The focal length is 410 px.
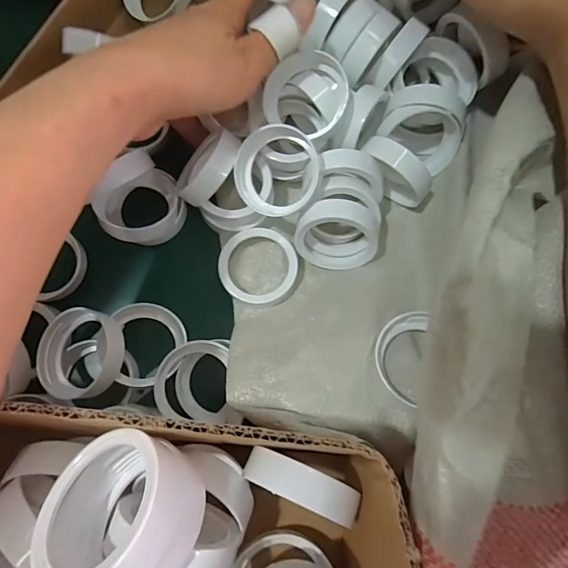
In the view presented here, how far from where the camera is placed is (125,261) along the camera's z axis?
11.59 inches

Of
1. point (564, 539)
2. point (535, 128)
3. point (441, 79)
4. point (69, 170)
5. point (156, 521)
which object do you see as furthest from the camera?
point (441, 79)

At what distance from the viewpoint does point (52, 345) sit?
0.845 ft

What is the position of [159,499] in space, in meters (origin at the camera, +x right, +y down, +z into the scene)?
(-0.041, 0.071, 0.133)

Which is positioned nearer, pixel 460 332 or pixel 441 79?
pixel 460 332

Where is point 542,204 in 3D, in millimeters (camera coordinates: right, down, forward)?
(139, -43, 218)

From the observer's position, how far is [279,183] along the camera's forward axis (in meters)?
0.290

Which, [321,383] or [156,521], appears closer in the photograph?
[156,521]

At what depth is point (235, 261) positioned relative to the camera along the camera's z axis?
0.288 m

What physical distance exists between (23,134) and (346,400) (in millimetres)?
185

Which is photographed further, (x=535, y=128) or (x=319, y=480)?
(x=535, y=128)

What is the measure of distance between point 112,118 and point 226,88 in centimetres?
7.0

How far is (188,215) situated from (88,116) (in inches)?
5.60

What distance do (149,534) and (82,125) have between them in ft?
0.486

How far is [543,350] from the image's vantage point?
0.194 metres

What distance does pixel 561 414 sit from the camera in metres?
0.187

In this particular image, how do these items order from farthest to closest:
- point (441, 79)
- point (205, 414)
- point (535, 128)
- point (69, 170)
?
point (441, 79) → point (205, 414) → point (535, 128) → point (69, 170)

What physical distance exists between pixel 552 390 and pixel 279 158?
0.200 meters

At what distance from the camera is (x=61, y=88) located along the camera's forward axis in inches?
6.28

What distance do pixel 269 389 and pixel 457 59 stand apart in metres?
0.254

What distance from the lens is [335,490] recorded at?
0.169 meters

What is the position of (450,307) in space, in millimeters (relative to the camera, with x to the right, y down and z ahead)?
(70, 10, 171)

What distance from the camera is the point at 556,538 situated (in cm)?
17.9
